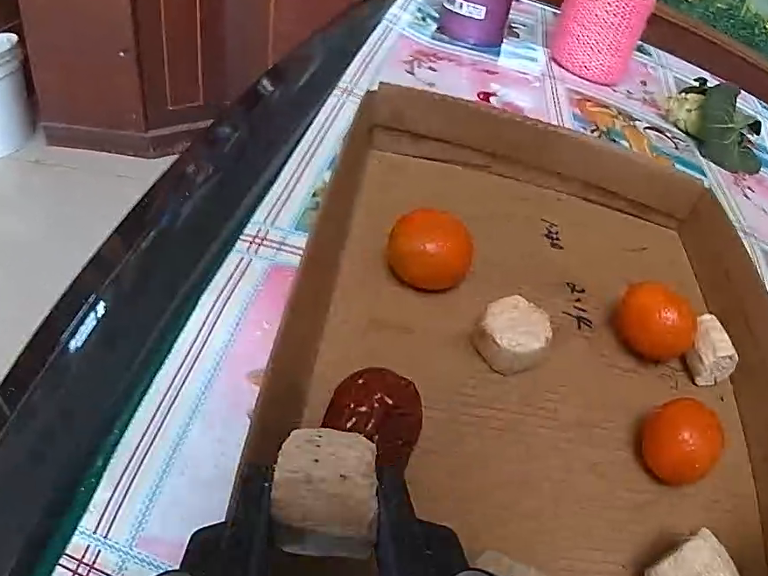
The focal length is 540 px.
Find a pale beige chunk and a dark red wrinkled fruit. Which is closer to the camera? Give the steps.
Pale beige chunk: at (326, 491), depth ≈ 10.7 cm
Dark red wrinkled fruit: at (378, 403), depth ≈ 15.1 cm
Comparison: 10.7 < 15.1
Closer to the camera: pale beige chunk
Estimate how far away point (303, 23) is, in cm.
122.6
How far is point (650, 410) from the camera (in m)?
0.18
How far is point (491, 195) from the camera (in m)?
0.26
